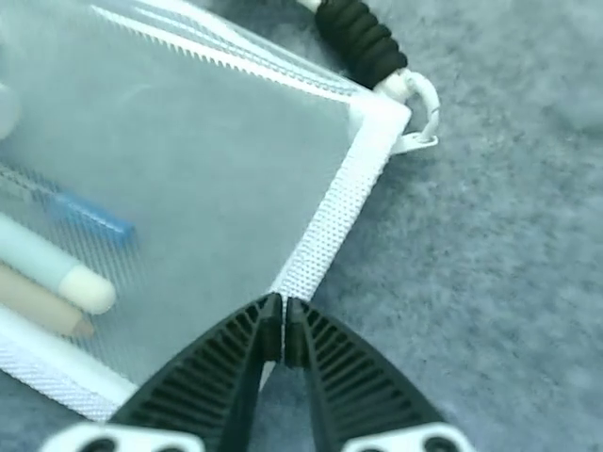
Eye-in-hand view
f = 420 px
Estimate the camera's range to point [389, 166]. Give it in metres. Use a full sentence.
From the viewpoint of this photo, point [389, 166] is 0.139 metres away.
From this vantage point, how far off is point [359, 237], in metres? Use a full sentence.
The distance between the lens and point [359, 237] is 0.137 metres.
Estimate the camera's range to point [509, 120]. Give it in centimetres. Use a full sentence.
Relative to the camera, point [509, 120] sits at a depth of 13.9 centimetres.
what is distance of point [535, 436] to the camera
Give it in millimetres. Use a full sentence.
Looking through the camera, point [535, 436] is about 129 millimetres away.
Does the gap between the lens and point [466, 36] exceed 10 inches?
Nope
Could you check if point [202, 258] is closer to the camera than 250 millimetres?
Yep
